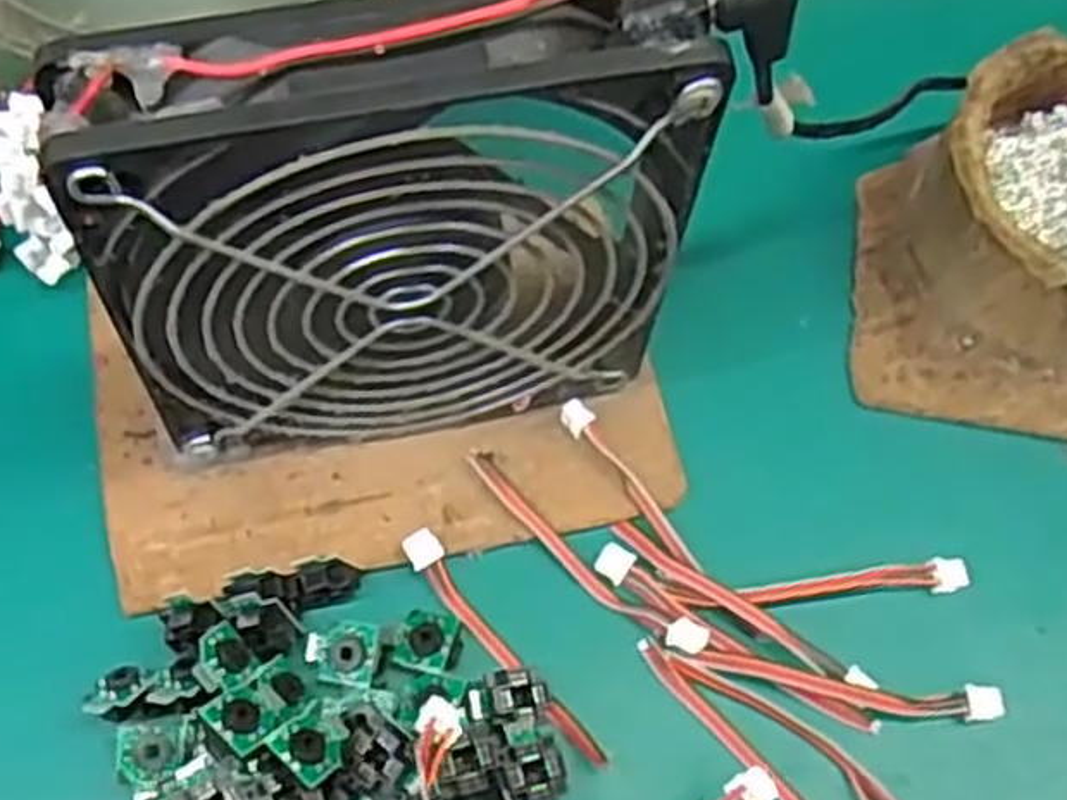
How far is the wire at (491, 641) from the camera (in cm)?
28.2
